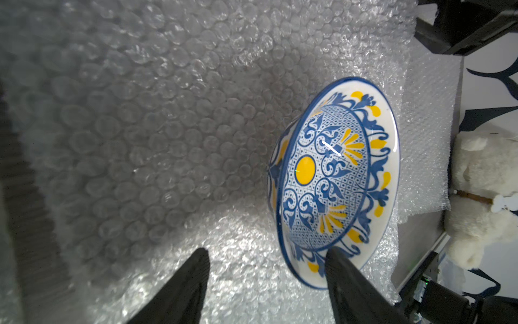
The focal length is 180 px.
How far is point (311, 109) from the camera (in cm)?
9.1
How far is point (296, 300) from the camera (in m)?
0.172
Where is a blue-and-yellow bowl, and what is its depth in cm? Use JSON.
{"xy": [334, 179], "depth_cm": 15.6}
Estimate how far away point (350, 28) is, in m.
0.171
